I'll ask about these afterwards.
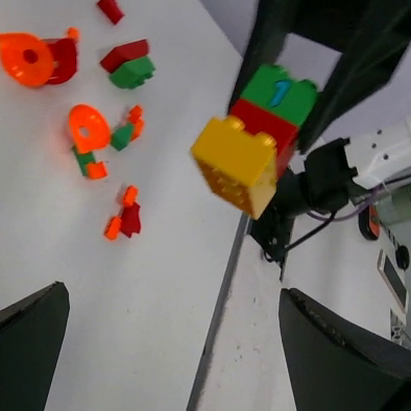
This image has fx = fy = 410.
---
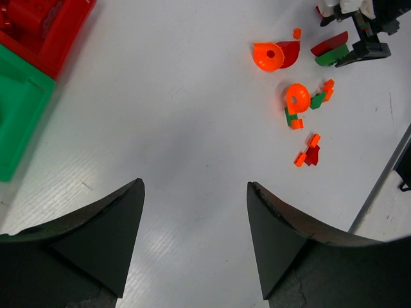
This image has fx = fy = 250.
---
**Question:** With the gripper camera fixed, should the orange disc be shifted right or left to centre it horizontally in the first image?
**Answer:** right

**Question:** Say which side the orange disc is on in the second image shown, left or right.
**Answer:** right

